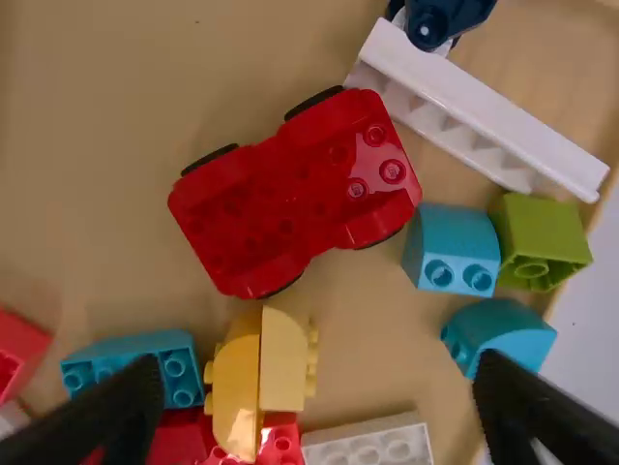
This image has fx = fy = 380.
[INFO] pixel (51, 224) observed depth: 18.2cm
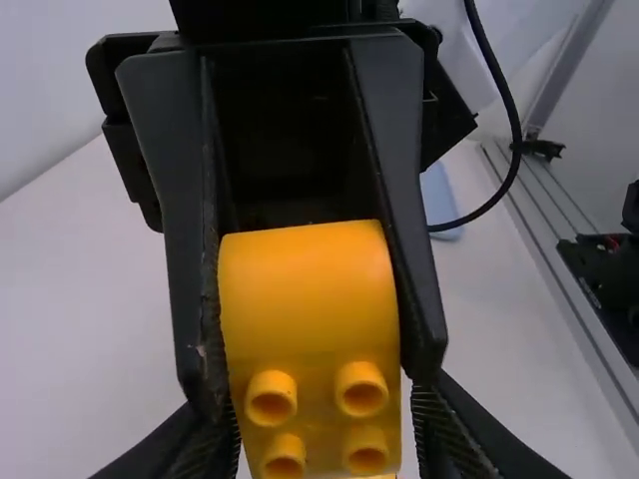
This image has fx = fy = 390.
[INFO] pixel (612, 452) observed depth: 34.2cm
